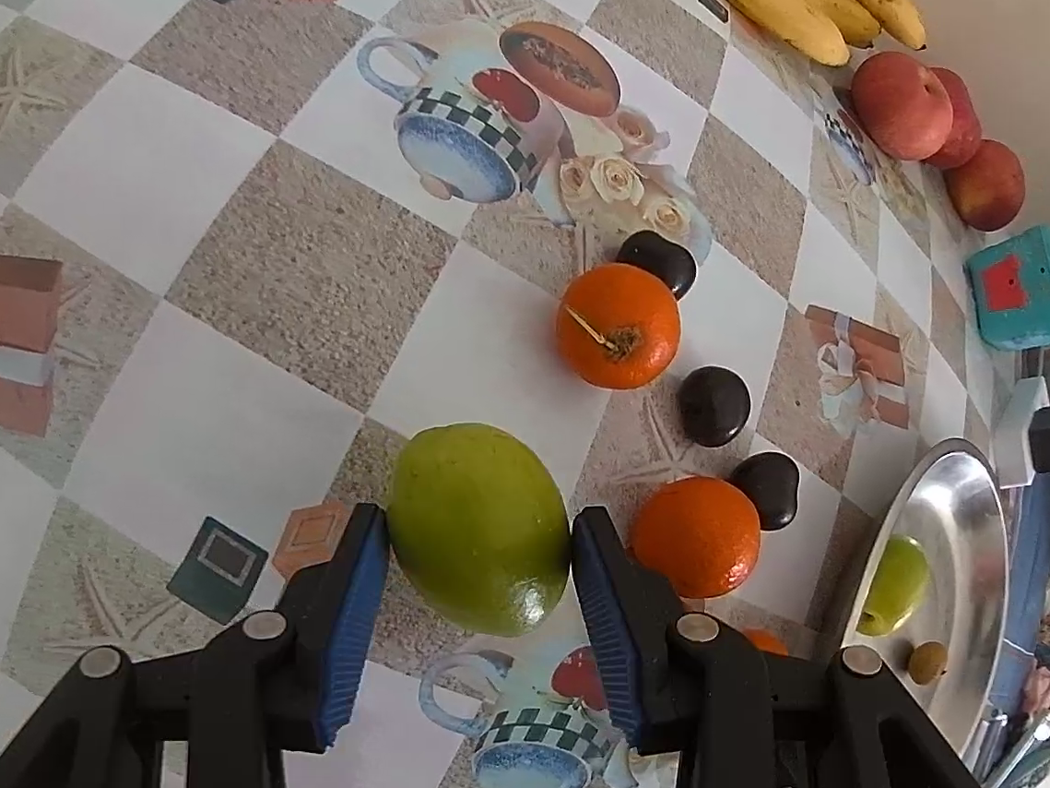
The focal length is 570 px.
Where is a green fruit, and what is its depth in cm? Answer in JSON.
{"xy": [476, 512], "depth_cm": 10.6}
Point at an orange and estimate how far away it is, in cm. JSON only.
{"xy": [696, 529], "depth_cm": 14.8}
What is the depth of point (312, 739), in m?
0.062
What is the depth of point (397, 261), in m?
0.166
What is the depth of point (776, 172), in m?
0.230
